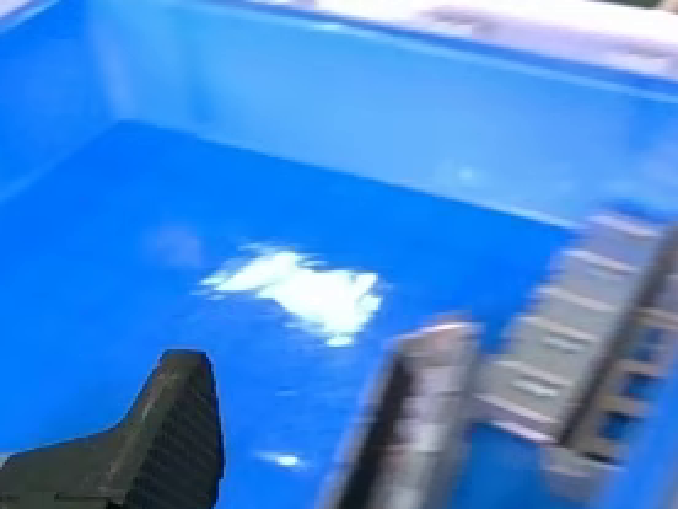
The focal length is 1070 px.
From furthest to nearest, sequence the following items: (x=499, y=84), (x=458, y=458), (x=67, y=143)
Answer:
(x=67, y=143), (x=499, y=84), (x=458, y=458)

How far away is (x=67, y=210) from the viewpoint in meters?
0.512

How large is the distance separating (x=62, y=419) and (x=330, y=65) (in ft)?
0.615

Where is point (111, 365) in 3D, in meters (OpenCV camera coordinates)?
(-0.085, 0.043, 0.421)

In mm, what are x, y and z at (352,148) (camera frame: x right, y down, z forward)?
(8, -47, 494)

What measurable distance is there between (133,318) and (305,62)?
0.444ft

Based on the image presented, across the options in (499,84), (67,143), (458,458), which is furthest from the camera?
(67,143)

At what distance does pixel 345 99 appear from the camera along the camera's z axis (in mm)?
482

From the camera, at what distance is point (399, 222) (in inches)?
18.34

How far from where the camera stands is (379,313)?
420 millimetres

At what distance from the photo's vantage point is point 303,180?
1.655 feet

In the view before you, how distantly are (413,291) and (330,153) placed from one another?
102 millimetres

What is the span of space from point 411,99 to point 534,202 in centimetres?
6.8

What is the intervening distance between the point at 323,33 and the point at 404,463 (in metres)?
0.213

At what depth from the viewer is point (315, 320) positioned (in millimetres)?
422

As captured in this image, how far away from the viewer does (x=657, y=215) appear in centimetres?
41.6

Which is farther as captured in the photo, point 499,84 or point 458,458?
point 499,84

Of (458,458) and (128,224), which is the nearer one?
(458,458)

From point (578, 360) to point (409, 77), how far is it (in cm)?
15.6

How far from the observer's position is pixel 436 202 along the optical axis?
18.71 inches

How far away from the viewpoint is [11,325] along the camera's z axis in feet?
1.475

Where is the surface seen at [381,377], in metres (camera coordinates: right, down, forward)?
(0.015, 0.041, 0.354)
